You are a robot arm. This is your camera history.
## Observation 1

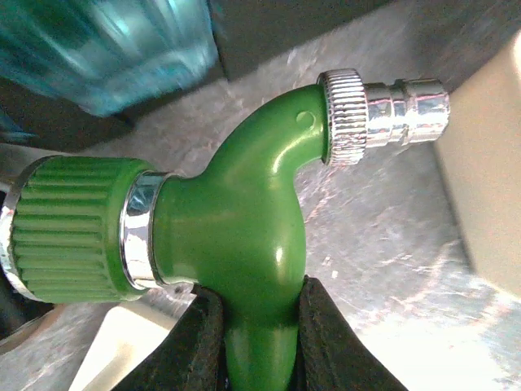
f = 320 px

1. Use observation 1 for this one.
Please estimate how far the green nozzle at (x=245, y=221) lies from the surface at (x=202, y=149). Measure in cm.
roughly 10.2 centimeters
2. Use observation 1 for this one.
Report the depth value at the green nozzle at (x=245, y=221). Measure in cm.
roughly 7.8 centimeters
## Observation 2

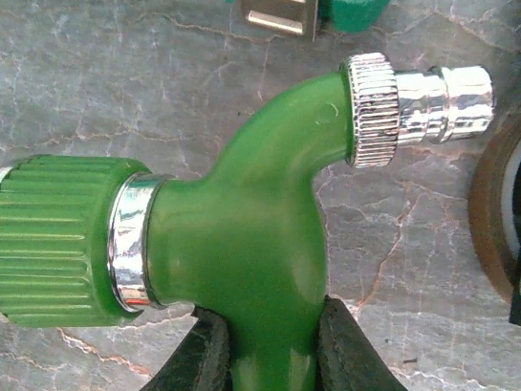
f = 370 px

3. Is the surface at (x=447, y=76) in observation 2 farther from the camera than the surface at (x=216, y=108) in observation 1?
no
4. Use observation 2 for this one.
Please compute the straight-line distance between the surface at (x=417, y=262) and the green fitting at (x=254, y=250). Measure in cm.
roughly 8.2 centimeters
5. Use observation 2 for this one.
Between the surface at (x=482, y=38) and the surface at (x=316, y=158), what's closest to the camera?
the surface at (x=316, y=158)
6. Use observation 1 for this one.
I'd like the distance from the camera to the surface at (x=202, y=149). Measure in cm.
roughly 17.0 centimeters
